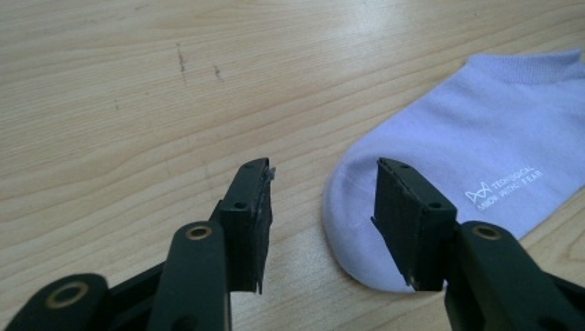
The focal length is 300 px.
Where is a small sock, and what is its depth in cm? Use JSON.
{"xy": [489, 134], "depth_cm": 15.7}
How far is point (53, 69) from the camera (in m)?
0.20
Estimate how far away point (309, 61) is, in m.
0.19
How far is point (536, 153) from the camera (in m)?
0.15
